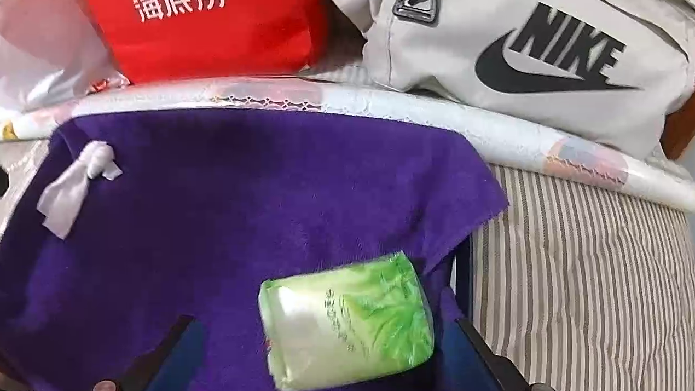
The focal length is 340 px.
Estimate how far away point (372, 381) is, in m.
0.154
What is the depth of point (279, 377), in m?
0.140
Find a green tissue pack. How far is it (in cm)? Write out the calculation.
Pixel: (350, 322)
Edges: (265, 342), (429, 306)
Span in the image = √((429 - 265)² + (342 - 306)²) = 168 px
Real span ≈ 7.8 cm
Distance from the camera = focal length × real span / span in the image = 340 × 7.8 / 168 = 15.8 cm
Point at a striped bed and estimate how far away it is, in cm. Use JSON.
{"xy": [591, 268], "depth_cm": 18.1}
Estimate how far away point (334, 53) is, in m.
0.293
